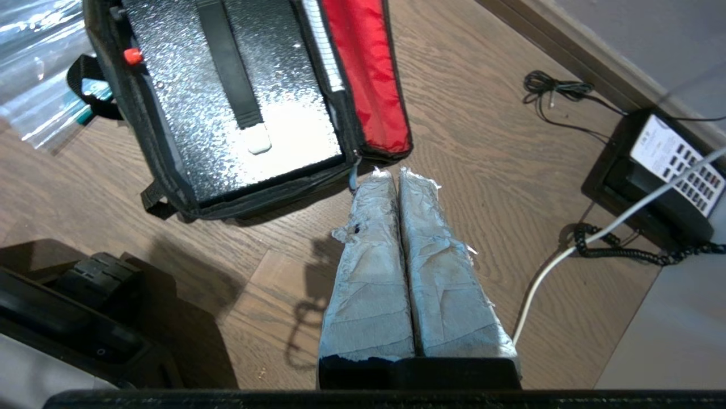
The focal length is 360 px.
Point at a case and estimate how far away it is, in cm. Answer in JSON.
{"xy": [187, 120], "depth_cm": 38.3}
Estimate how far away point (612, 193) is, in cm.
60.4
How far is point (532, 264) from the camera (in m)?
0.630
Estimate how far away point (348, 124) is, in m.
0.407
